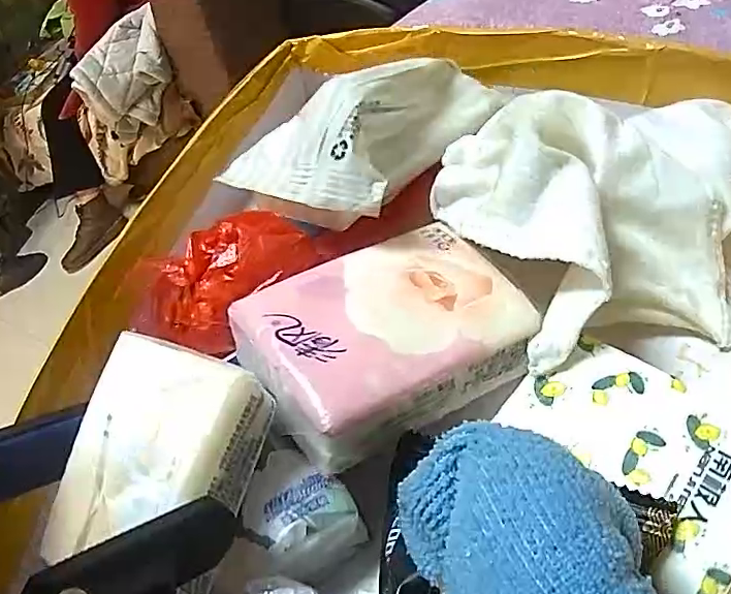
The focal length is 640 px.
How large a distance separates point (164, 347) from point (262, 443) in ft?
0.119

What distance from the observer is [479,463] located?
9.1 centimetres

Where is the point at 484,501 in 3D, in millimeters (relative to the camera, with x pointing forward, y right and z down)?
(87, 17, 30)

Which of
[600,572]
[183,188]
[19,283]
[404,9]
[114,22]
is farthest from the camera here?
[19,283]

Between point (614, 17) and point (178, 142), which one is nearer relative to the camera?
point (614, 17)

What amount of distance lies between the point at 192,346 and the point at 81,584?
0.333ft

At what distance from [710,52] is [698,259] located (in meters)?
0.101

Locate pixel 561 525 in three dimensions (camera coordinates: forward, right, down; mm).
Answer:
(80, 27, 31)

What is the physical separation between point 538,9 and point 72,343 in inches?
12.16

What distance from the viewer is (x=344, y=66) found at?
11.35 inches

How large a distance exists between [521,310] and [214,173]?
0.154 meters

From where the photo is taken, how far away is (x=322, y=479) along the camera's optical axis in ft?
0.520

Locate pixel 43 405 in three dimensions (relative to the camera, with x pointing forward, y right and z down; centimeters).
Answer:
(19.6, -11.2, 3.0)

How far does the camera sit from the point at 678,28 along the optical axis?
1.009 feet

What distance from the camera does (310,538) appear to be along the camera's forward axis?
0.495 feet

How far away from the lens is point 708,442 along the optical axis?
13.2cm

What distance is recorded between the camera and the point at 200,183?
0.846 ft

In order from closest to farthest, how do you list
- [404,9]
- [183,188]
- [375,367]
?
1. [375,367]
2. [183,188]
3. [404,9]

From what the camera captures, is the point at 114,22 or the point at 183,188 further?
the point at 114,22

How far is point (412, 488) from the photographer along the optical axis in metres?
0.099

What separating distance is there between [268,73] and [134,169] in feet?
5.136

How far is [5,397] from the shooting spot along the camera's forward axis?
1580 millimetres

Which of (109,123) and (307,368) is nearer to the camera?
(307,368)
